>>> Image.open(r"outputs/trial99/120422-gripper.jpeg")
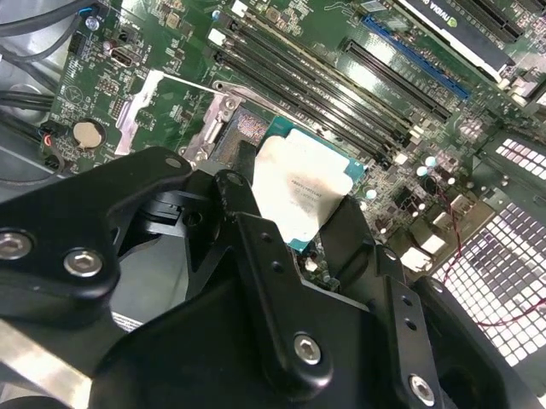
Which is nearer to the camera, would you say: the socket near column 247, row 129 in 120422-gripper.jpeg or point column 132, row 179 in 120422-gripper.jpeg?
Point column 132, row 179 in 120422-gripper.jpeg.
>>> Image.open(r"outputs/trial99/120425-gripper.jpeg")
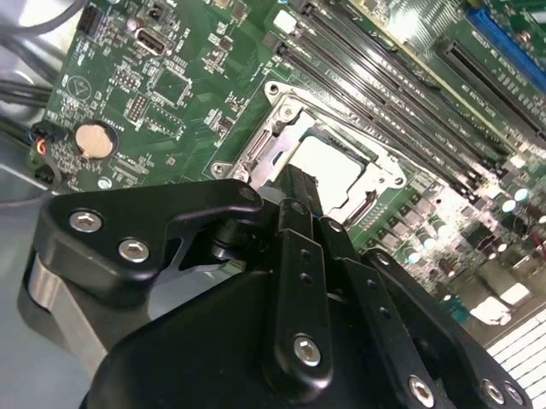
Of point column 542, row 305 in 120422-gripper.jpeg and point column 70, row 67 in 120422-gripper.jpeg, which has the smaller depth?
Point column 542, row 305 in 120422-gripper.jpeg.
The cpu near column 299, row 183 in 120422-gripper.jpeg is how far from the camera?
14.3 centimeters.
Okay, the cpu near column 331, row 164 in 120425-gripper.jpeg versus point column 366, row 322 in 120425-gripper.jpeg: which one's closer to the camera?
Point column 366, row 322 in 120425-gripper.jpeg.
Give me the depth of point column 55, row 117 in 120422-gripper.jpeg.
24.5 centimeters.
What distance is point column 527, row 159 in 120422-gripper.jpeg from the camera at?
21.6 centimeters.
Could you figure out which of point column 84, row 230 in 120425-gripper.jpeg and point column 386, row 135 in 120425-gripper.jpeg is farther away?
Point column 386, row 135 in 120425-gripper.jpeg.
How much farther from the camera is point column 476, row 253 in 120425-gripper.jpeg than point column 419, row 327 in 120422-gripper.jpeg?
15.3 centimeters.
